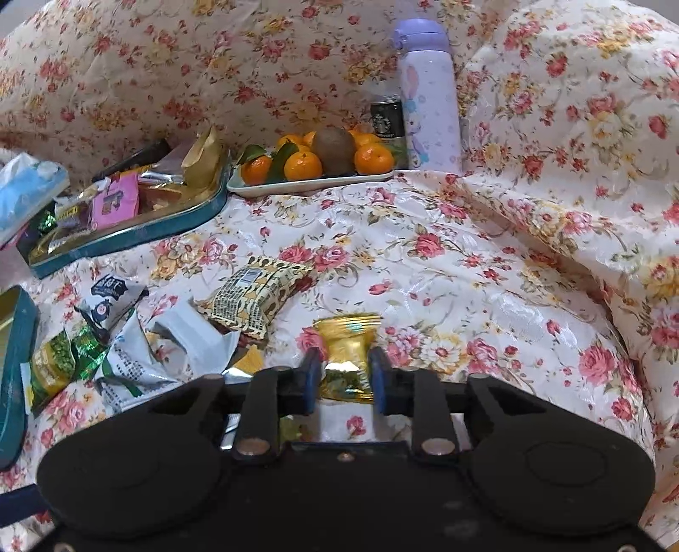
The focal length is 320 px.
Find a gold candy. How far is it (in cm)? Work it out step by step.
Position in the image: (347, 336)
Opposite edges: (347, 315), (347, 401)
Size in pixels = 401 - 315 = 86 px
Physical size ~ 4.1 cm
Distance = focal length * physical size / size in pixels = 320 * 4.1 / 86 = 15.3 cm
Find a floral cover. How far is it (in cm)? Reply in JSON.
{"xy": [531, 269], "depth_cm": 20.8}
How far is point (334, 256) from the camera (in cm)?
23.2
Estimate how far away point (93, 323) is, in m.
0.183
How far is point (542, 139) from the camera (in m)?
0.217
